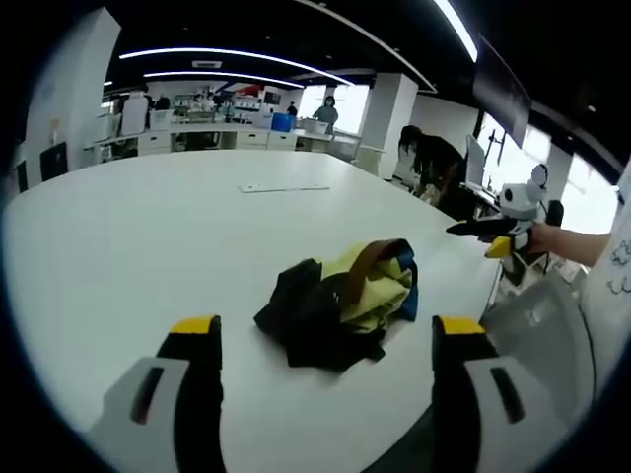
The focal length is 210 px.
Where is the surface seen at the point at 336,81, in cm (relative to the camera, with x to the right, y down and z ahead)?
(37.3, -468.3, 527.9)

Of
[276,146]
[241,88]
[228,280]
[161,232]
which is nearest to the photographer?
[228,280]

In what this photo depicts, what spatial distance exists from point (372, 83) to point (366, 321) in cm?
629.1

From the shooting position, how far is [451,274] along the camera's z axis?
0.388 m

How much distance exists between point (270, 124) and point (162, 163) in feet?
7.680

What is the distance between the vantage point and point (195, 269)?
0.827 ft

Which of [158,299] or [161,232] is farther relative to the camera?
[161,232]

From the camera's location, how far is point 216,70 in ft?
13.896

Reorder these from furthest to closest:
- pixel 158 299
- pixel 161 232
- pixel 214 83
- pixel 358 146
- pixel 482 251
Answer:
1. pixel 214 83
2. pixel 358 146
3. pixel 482 251
4. pixel 161 232
5. pixel 158 299

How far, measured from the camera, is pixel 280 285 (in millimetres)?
241

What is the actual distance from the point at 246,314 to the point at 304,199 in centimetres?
38.4

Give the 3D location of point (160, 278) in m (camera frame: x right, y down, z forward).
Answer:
(-0.227, 0.066, 0.215)

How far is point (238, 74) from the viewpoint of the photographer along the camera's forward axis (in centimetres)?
472.0

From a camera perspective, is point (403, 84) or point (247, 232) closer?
point (247, 232)

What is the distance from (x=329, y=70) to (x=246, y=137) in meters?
4.381

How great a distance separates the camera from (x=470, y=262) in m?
0.455

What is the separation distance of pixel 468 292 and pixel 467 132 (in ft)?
16.546

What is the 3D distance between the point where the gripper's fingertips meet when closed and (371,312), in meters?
0.111

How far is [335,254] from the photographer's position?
36.7 cm

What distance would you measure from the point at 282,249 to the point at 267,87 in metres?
7.487

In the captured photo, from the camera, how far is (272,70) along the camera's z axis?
5038 millimetres

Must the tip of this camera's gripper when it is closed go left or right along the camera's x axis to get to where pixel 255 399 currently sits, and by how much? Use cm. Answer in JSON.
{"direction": "left", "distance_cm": 6.0}

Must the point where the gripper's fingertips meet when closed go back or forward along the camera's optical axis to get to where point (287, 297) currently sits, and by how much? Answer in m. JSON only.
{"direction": "forward", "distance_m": 0.093}

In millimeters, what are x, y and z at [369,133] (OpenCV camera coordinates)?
(997, -2185, 4236)

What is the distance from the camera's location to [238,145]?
6.856 ft

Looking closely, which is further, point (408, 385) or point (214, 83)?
point (214, 83)

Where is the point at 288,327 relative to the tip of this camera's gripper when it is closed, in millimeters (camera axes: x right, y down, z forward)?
(-33, 45, 64)
